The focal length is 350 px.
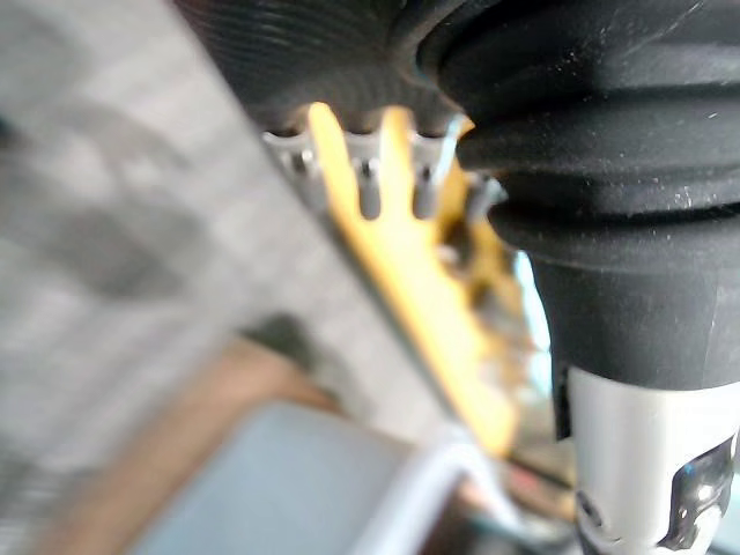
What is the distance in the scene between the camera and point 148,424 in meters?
0.546

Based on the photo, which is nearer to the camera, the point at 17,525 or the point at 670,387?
the point at 670,387

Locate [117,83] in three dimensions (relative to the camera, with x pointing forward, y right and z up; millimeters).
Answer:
(469, -356, 276)

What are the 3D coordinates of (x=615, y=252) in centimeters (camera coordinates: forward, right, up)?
(6.1, 4.1, 0.6)

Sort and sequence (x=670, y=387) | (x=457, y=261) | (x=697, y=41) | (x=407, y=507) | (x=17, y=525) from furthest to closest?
(x=457, y=261), (x=17, y=525), (x=407, y=507), (x=670, y=387), (x=697, y=41)

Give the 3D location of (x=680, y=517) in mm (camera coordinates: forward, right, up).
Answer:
(93, 80, -61)

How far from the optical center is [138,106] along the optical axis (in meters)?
0.489

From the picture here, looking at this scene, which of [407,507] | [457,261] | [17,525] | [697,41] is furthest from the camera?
[457,261]

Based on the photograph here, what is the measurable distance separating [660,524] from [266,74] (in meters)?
0.157

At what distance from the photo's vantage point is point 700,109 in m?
0.050

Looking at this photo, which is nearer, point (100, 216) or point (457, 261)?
point (100, 216)

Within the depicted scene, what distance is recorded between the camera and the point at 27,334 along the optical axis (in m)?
0.432

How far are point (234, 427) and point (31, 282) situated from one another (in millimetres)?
314

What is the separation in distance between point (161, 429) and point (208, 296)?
0.223m

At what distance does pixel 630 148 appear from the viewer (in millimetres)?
54

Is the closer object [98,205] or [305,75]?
[305,75]

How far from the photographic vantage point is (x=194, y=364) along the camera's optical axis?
23.06 inches

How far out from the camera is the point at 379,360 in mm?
952

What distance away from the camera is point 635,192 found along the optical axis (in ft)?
0.192

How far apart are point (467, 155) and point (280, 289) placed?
649 millimetres

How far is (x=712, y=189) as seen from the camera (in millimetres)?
55

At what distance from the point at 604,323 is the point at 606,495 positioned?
6.1cm

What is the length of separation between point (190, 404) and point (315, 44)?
2.102 ft
